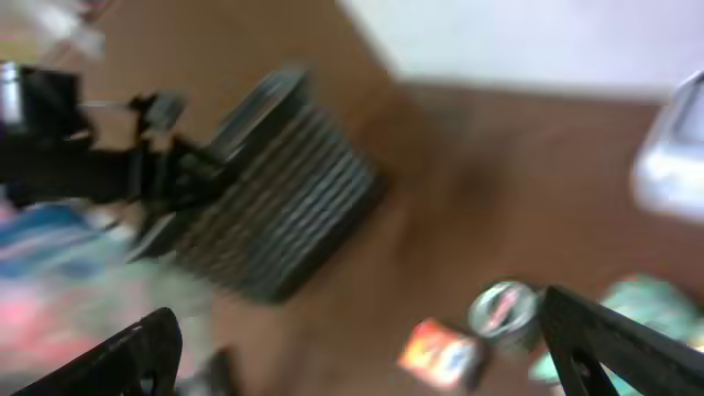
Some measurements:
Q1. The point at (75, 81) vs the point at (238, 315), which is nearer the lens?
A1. From the camera's viewpoint, the closer of the point at (75, 81) and the point at (238, 315) is the point at (75, 81).

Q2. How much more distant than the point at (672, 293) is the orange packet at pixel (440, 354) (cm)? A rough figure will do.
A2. The orange packet at pixel (440, 354) sits deeper in the scene than the point at (672, 293), by 8 centimetres.

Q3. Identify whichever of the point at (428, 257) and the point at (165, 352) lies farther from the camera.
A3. Looking at the point at (428, 257) and the point at (165, 352), the one further back is the point at (428, 257).

